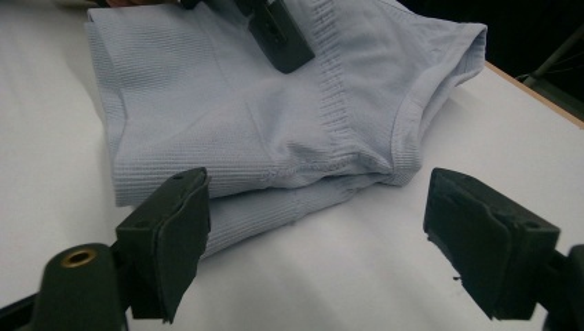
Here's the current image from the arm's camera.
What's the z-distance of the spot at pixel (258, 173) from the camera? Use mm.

around 145 millimetres

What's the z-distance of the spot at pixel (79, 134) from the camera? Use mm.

around 149 millimetres

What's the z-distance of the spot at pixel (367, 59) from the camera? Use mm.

around 211 millimetres

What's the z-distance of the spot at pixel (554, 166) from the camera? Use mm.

around 254 millimetres

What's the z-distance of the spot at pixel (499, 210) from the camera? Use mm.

around 66 millimetres

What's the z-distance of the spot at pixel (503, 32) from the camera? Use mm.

around 1465 millimetres

